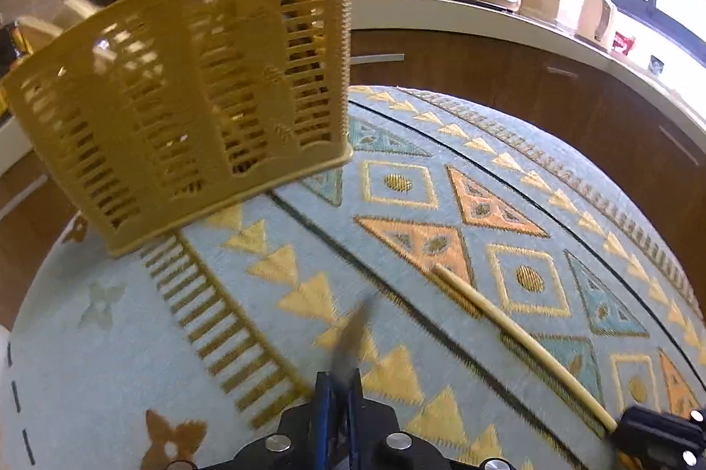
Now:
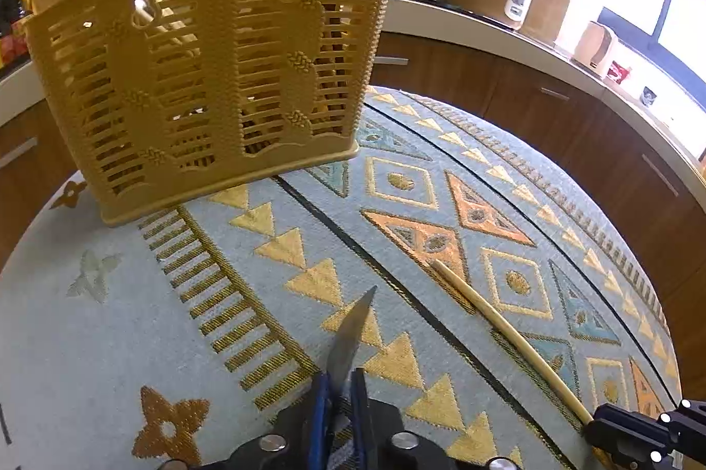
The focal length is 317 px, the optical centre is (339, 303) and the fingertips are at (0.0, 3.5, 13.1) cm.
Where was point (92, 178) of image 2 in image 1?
[90, 215]
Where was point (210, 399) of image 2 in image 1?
[208, 421]
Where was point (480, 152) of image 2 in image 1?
[484, 141]
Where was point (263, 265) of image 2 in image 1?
[256, 285]
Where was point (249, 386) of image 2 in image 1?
[244, 407]
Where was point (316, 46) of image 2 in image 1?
[284, 57]
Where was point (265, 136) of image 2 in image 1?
[251, 154]
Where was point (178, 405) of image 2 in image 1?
[179, 427]
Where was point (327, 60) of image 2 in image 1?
[303, 68]
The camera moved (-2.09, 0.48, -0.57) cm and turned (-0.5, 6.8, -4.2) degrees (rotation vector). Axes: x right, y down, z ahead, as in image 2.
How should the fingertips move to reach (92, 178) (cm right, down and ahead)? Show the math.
Same point in image 1: (90, 215)
Lens distortion: noticeable, but triangulation still works here
With the camera's turn undone = (90, 215) rotated by (0.5, -6.8, 4.2) degrees = (30, 181)
Parallax in x = 30 − 92 = -62 px
Pixels from centre = 30 − 339 = -309 px
Depth = (focal length × move right − pixels from centre × move ahead) ÷ parallax = (317 × (-2.09) − (-309) × (-0.57)) ÷ (-62) = (-662.53 − 176.13) ÷ (-62) = -838.66 ÷ (-62) = 13.5 cm
Right of the camera ≈ -14.8 cm
Down from the camera ≈ -7.5 cm
From the fingertips = (right, down, depth) − fingertips = (-14.8, -7.5, 13.5) − (0.0, 3.5, 13.1) = (-14.8, -11.0, 0.4) cm
Is that point where the fingertips would close? no
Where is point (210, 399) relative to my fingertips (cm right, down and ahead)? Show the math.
Same point in image 1: (208, 421)
Lens distortion: too large to triangulate
Estimated depth ≈ 12.2 cm
Right of the camera ≈ -5.5 cm
Down from the camera ≈ 4.1 cm
From the fingertips = (right, down, depth) − fingertips = (-5.5, 4.1, 12.2) − (0.0, 3.5, 13.1) = (-5.5, 0.6, -0.9) cm
Is that point where the fingertips would close? no
